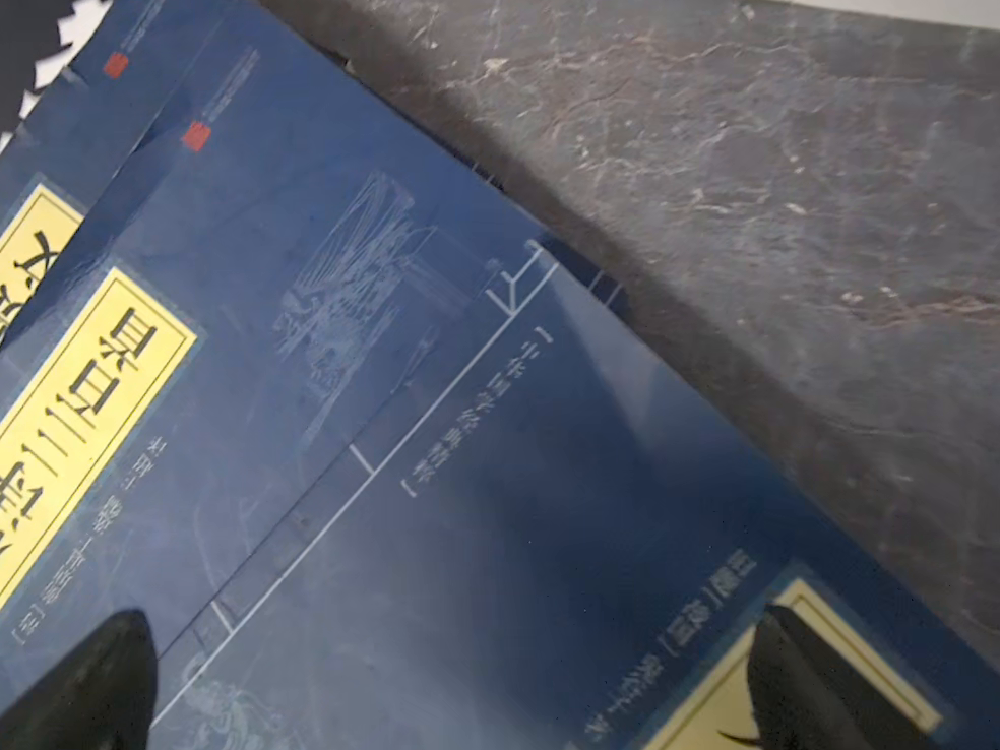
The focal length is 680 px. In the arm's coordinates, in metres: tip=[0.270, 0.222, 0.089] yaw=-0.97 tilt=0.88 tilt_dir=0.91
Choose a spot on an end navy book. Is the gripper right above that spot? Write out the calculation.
End navy book: at (606, 506)
Where the gripper would land: (552, 623)
Offset right in the image ≈ 0.014 m
Offset up in the image ≈ 0.022 m
Image right, in the arm's axes = (cos(yaw), sin(yaw)) = (cos(-0.97), sin(-0.97)) = (0.565, -0.825)
Image up, in the arm's axes = (-sin(yaw), cos(yaw)) = (0.825, 0.565)
Move = offset right × image right + offset up × image up = 0.014 × (0.565, -0.825) + 0.022 × (0.825, 0.565) = (0.026, 0.001) m
New position = tip + move = (0.270, 0.222) + (0.026, 0.001) = (0.296, 0.223) m
Length of the move = √(0.026² + 0.001²) = 0.026 m
Lined up (within 0.02 m)? 0.026 ≥ 0.02, so no
